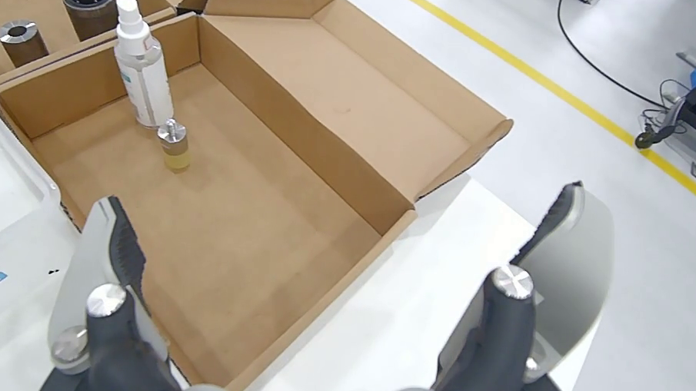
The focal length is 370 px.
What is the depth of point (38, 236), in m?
0.257
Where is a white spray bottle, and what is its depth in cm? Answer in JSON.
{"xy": [143, 71], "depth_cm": 33.3}
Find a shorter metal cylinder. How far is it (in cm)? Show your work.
Pixel: (23, 42)
Edges: (4, 49), (40, 33)
Apparent size = sqrt((40 - 4)^2 + (49 - 33)^2) = 39 px
True size ≈ 3.9 cm
Distance = focal length * true size / apparent size = 370 * 3.9 / 39 = 37.0 cm
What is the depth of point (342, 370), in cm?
31.2
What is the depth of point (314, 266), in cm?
35.1
